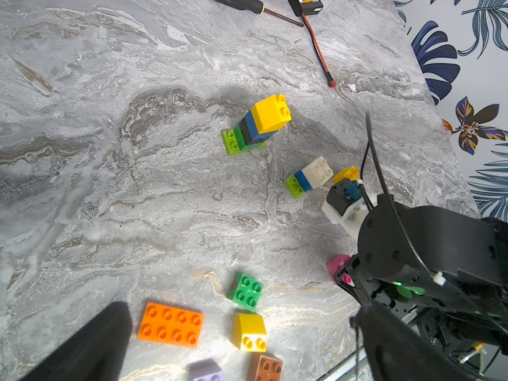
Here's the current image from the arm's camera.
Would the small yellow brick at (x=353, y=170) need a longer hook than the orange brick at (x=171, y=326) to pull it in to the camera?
yes

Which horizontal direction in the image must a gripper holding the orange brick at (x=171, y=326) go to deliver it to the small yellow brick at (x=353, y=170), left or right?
right

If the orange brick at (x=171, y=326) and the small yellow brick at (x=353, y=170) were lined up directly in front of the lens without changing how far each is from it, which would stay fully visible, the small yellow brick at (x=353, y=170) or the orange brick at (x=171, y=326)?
the orange brick

